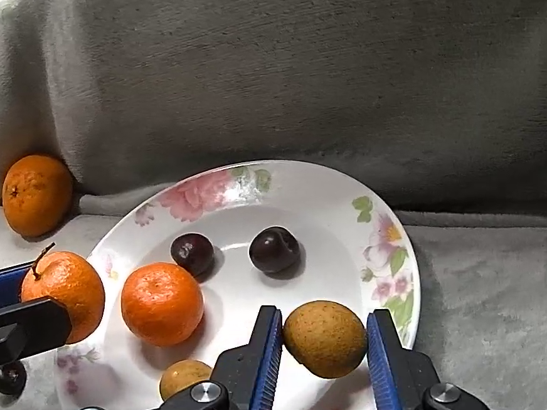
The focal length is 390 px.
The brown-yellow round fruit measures 2.7 cm across.
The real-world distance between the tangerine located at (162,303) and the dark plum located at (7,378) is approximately 13.0 cm.
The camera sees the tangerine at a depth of 16.0 cm.
